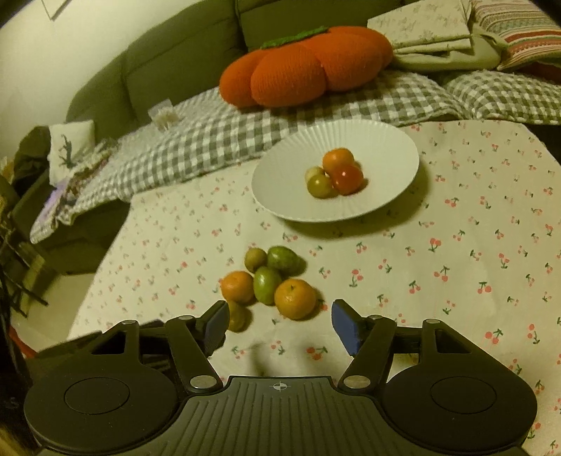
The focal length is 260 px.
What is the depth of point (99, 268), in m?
0.41
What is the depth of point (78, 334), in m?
0.32
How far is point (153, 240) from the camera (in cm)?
40.0
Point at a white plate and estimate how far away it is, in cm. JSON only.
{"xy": [386, 154], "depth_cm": 30.2}
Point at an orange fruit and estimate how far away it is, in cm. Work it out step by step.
Location: (295, 296)
Edge pixels: (280, 284), (309, 313)
Size in the image = sqrt((309 - 280)^2 + (313 - 284)^2) = 41 px
True size ≈ 3.6 cm
Depth = focal length * true size / size in the image = 260 * 3.6 / 41 = 22.8 cm
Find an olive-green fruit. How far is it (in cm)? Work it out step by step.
Location: (267, 277)
Edge pixels: (259, 301), (271, 268)
Size in the image = sqrt((271 - 259)^2 + (301 - 268)^2) = 35 px
True size ≈ 3.4 cm
Depth = focal length * true size / size in the image = 260 * 3.4 / 35 = 25.3 cm
